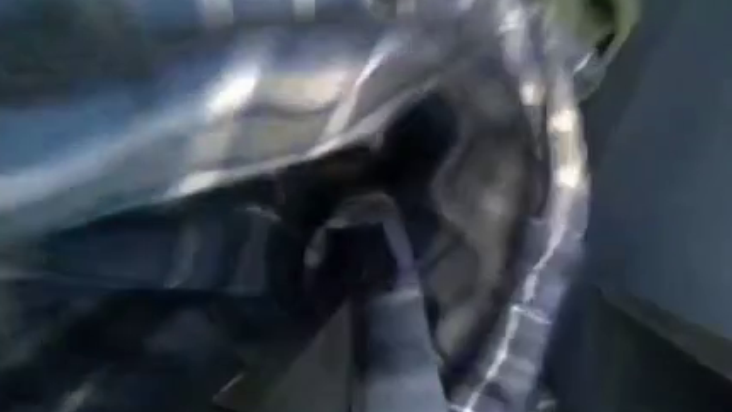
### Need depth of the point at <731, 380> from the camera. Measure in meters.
About 0.061 meters.

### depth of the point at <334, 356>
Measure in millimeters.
About 85 millimeters.

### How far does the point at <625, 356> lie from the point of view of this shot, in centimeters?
That's 8.4 centimeters.

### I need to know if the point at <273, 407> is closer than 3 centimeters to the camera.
Nope

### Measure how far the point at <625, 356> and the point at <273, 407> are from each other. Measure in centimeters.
Approximately 5.7 centimeters.

